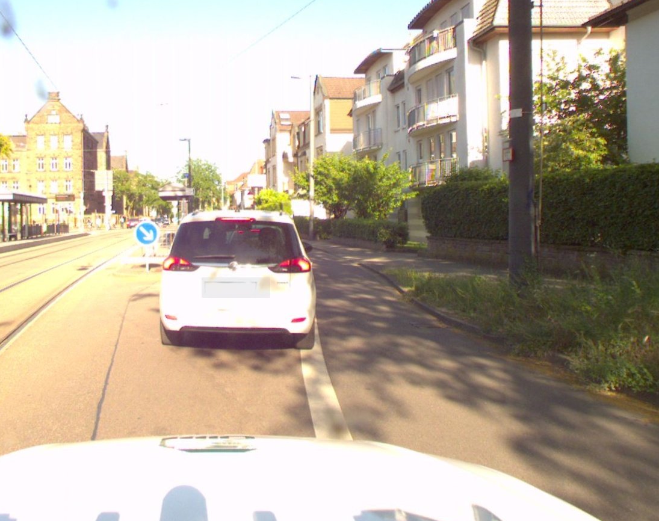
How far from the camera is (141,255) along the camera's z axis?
57.1 feet

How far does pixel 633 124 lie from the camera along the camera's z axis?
18916 millimetres

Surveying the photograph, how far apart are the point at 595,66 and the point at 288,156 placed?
147 feet

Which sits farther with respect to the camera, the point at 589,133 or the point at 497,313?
the point at 589,133

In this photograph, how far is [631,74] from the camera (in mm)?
18833

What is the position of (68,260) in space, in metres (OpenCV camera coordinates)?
(-9.76, 0.05, 20.29)

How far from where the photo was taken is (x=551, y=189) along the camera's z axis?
1394 cm

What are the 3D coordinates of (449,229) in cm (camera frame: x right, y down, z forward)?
(336, -97, 1875)

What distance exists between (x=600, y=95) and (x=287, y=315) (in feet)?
61.8

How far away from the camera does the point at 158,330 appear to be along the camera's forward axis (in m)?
7.50

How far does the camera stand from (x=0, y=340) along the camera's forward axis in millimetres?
6854

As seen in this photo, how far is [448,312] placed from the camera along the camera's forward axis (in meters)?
9.66

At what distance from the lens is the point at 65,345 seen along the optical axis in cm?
661

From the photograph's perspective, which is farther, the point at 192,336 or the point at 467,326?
the point at 467,326

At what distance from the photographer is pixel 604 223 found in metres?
12.5

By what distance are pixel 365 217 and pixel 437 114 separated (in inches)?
237

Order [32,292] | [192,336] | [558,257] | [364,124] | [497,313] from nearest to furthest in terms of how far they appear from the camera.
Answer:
[192,336]
[497,313]
[32,292]
[558,257]
[364,124]

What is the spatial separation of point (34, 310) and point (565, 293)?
783 cm

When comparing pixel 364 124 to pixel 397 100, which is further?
pixel 364 124

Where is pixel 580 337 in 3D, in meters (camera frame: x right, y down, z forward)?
(2.18, 0.66, 6.06)

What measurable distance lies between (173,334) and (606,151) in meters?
15.9

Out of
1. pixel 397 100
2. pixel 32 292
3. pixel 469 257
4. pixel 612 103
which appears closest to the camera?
pixel 32 292

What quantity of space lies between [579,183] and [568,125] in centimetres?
643
